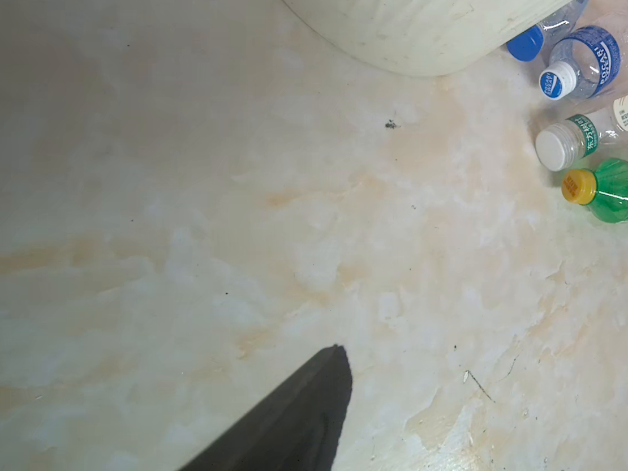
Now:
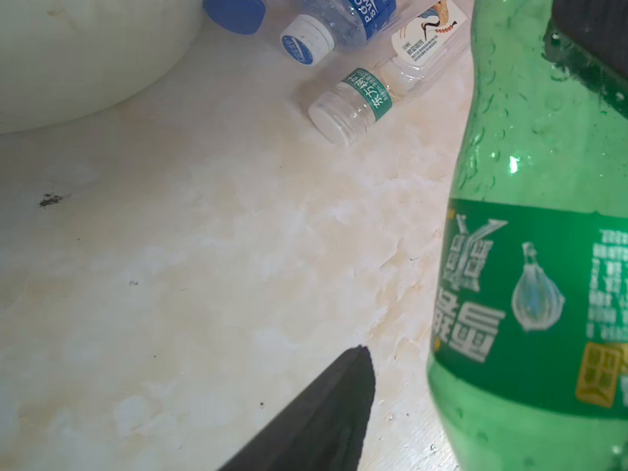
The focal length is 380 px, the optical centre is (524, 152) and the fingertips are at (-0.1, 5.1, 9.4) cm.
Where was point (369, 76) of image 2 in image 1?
[591, 124]
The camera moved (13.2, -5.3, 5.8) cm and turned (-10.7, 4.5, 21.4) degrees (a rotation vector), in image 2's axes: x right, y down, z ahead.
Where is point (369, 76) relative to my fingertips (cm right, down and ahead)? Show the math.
In image 1: (591, 124)
Lens distortion: small
With the camera's turn undone = (591, 124) rotated by (10.7, -4.5, -21.4) degrees = (535, 35)
Parallax in x = 535 − 369 = 166 px
Pixels from centre = 535 − 524 = 11 px
Depth = (focal length × move right − pixels from centre × move ahead) / parallax = (380 × 13.2 − 11 × 5.8) / 166 = (5016 − 63.8) / 166 = 4952.2 / 166 = 29.8 cm
Right of the camera ≈ -12.2 cm
Down from the camera ≈ -5.6 cm
From the fingertips = (right, down, depth) − fingertips = (-12.2, -5.6, 29.8) − (-0.1, 5.1, 9.4) = (-12.1, -10.7, 20.4) cm
Between the fingers? no
